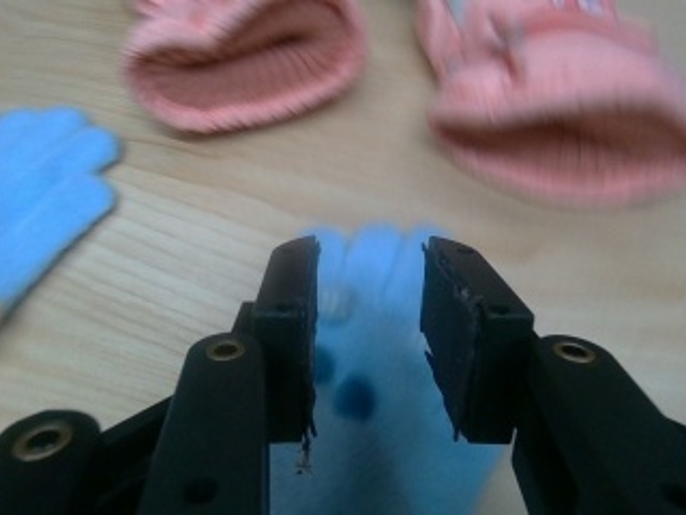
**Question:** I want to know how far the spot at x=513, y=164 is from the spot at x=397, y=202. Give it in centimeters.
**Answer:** Around 4.9 centimetres.

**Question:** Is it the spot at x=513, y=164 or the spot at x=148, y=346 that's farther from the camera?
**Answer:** Probably the spot at x=513, y=164.

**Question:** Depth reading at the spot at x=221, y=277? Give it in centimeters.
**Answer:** 16.3 centimetres.

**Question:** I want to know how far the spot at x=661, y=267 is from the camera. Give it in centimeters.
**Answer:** I'd say 17.3 centimetres.

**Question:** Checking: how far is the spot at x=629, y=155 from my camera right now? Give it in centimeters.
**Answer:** I'd say 17.7 centimetres.

